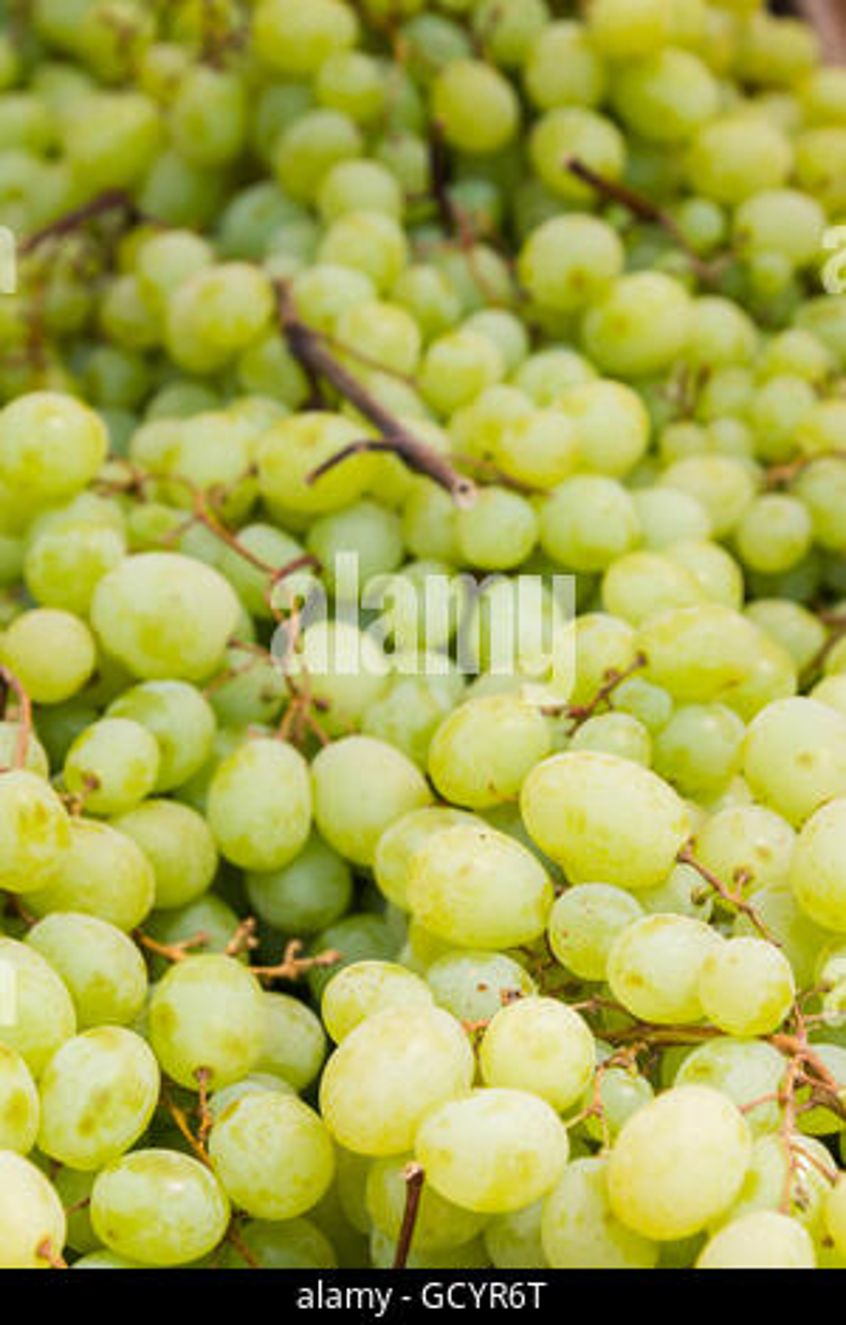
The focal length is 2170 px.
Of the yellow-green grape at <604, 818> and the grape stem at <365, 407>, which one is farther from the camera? grape stem
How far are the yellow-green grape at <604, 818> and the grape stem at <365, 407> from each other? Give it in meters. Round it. 0.12
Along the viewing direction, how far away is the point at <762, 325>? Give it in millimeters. 463
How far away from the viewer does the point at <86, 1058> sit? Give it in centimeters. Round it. 29
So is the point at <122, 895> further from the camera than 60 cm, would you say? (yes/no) No.
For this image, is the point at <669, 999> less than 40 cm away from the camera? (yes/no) Yes.
